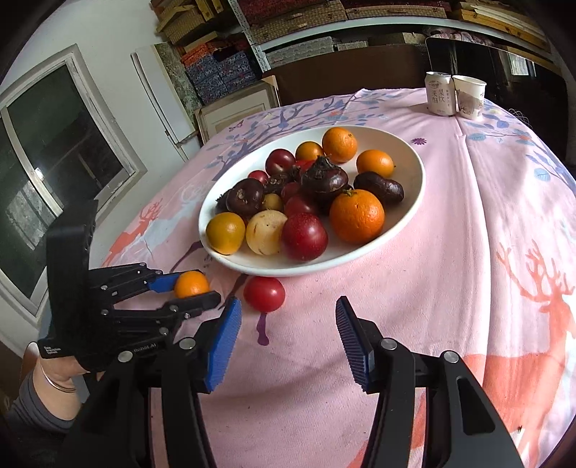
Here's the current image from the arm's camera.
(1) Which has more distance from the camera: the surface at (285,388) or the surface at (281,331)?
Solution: surface at (281,331)
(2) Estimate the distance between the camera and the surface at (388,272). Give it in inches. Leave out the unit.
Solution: 6.4
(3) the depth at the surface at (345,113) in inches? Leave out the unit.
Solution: 16.7
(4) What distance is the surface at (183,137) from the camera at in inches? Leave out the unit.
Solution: 52.1
